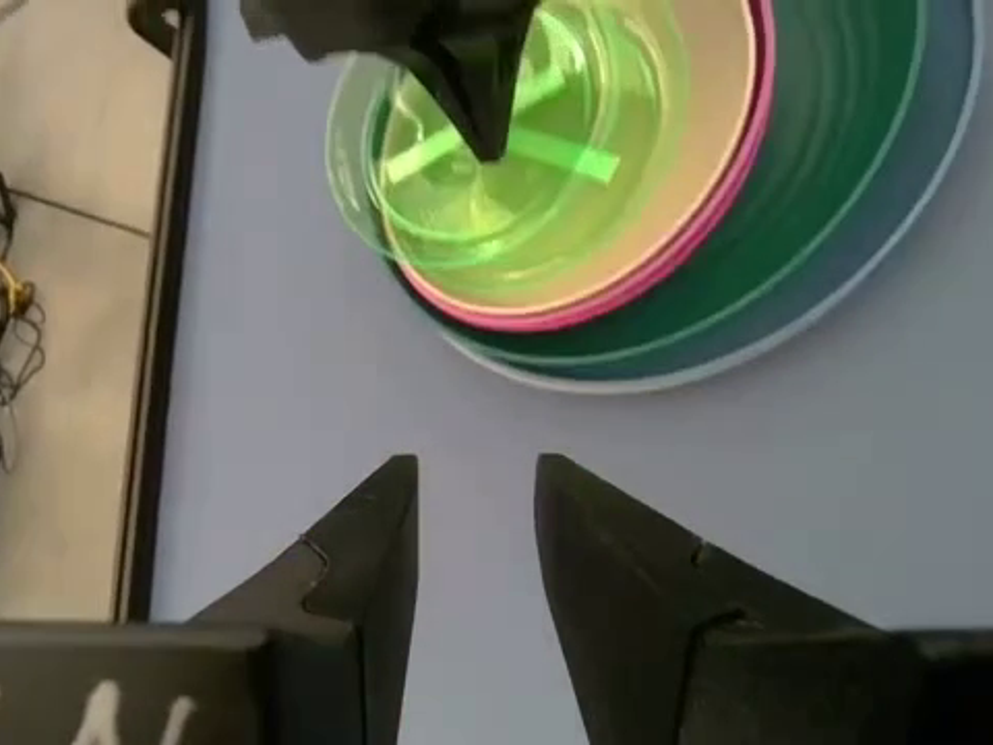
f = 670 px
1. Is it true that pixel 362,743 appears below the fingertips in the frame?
yes
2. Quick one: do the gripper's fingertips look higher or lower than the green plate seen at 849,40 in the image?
lower
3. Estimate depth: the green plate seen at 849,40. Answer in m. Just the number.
0.254
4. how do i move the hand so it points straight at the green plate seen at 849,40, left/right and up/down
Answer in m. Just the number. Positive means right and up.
(0.155, 0.091)
